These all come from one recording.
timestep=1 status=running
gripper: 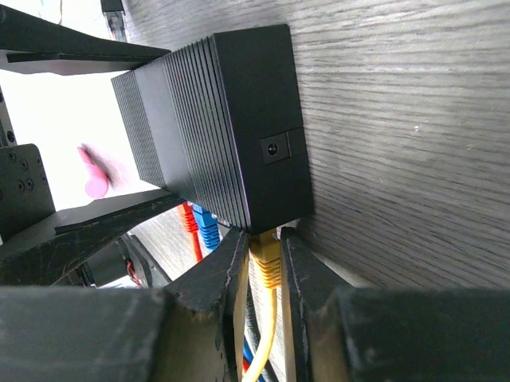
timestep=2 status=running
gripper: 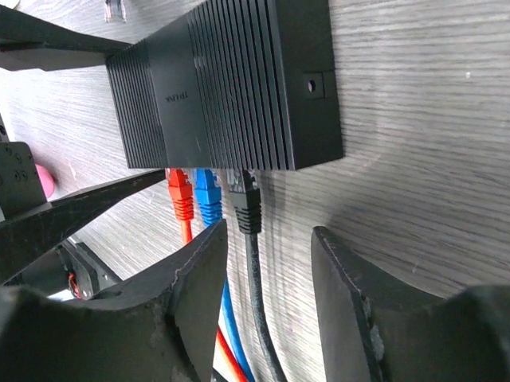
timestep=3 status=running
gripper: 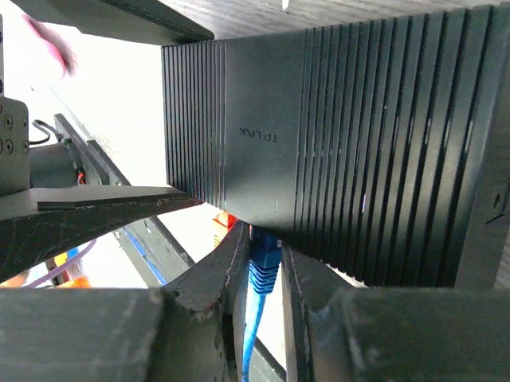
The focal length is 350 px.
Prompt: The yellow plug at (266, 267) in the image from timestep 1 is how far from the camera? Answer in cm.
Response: I'd estimate 13.8 centimetres.

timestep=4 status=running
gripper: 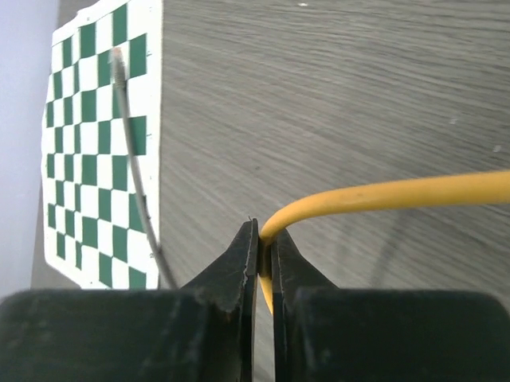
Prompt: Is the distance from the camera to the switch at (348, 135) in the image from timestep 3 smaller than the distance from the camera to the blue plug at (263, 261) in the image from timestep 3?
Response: Yes.

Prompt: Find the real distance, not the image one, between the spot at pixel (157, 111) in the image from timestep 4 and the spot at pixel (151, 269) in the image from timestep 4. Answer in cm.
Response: I'd say 14.5 centimetres.

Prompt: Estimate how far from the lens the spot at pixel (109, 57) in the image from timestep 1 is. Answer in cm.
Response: I'd say 15.7 centimetres.

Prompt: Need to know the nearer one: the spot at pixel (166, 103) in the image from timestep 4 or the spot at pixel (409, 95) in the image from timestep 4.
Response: The spot at pixel (409, 95) in the image from timestep 4 is nearer the lens.

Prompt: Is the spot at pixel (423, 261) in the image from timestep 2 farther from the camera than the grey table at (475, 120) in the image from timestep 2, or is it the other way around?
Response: It's the spot at pixel (423, 261) in the image from timestep 2.

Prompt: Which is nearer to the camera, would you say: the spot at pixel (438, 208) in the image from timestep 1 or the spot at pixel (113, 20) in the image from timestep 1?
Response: Pretty sure it's the spot at pixel (438, 208) in the image from timestep 1.

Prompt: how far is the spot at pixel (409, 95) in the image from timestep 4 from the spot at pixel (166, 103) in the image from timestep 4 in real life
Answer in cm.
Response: ~20.4 centimetres

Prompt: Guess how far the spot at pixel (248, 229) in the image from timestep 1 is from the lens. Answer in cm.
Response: About 12.1 centimetres.

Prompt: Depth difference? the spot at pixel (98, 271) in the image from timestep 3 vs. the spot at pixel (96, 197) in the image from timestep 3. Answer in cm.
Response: About 48.4 centimetres further away.

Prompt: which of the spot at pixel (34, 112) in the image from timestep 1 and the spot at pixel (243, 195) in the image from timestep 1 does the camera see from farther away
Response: Probably the spot at pixel (34, 112) in the image from timestep 1.

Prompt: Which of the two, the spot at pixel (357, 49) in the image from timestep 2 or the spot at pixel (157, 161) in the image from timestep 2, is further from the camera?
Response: It's the spot at pixel (157, 161) in the image from timestep 2.

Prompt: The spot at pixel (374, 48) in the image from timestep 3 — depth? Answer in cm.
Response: Approximately 8.0 centimetres.

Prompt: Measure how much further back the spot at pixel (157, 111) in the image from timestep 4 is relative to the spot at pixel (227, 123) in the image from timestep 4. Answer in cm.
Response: Looks like 6.2 centimetres.

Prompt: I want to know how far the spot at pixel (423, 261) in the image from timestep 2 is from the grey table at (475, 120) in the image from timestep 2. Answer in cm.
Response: That's roughly 5.1 centimetres.

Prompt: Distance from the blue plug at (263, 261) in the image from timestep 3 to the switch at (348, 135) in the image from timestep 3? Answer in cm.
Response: approx 6.5 centimetres

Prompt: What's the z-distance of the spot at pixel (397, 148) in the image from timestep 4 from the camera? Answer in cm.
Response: It's 16.2 centimetres away.

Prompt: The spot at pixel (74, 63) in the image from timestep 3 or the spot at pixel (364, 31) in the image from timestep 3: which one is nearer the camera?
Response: The spot at pixel (364, 31) in the image from timestep 3 is closer to the camera.

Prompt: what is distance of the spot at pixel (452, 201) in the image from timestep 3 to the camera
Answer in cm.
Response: Looks like 7.3 centimetres.

